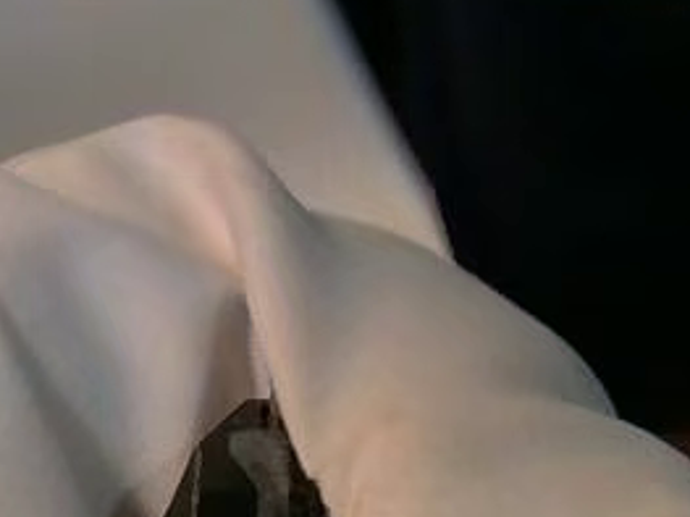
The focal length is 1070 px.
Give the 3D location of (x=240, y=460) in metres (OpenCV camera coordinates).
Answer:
(-0.008, 0.016, 0.083)

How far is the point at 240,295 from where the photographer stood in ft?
0.372

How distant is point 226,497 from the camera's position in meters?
0.078

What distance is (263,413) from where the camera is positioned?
0.094 m

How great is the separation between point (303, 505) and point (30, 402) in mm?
30

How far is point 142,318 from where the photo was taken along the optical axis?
0.350ft

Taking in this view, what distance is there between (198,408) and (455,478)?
3.3cm

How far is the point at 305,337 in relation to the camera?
0.096 meters

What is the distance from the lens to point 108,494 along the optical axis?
90 mm

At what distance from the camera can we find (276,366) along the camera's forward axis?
0.308ft

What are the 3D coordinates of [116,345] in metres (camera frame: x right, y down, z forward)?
(-0.023, 0.009, 0.103)

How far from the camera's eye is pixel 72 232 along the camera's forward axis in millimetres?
113

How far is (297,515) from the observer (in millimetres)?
78

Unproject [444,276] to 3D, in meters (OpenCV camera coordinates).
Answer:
(0.010, 0.002, 0.113)
